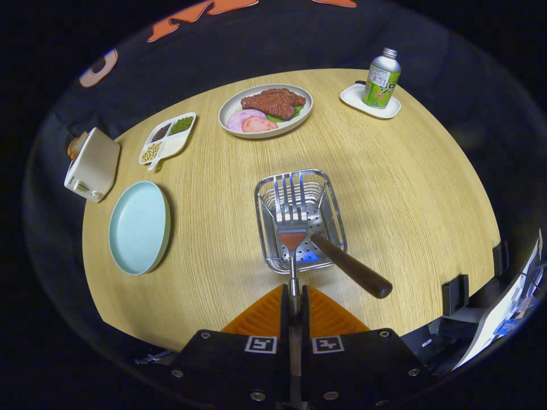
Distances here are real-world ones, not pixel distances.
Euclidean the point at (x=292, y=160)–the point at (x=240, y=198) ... 11.6 cm
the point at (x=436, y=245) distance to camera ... 21.2 cm
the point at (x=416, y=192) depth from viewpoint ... 25.6 cm
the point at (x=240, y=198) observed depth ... 30.3 cm
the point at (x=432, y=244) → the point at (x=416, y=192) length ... 10.8 cm
